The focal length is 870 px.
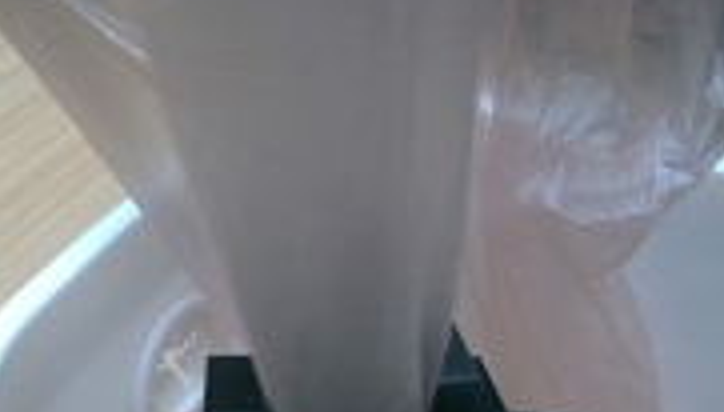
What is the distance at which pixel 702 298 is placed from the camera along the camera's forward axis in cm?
17.3

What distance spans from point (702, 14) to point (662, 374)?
0.075 meters

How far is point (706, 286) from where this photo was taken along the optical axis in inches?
6.76

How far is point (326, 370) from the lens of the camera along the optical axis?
0.241 ft

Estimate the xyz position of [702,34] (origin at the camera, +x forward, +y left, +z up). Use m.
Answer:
(0.151, -0.054, 0.027)

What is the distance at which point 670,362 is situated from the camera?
0.604 feet

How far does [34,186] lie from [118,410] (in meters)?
0.306

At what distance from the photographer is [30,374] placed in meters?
0.122

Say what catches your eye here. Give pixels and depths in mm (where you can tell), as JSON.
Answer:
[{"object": "small white bin", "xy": [78, 362], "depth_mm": 136}, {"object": "thin pink see-through plastic bag", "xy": [358, 122]}]

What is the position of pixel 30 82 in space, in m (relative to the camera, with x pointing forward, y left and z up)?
(0.512, 0.200, 0.075)

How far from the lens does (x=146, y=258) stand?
15.2 cm

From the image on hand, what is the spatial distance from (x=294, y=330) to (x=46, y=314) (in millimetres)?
69

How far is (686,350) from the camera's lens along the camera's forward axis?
180 millimetres

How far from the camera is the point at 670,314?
0.588ft
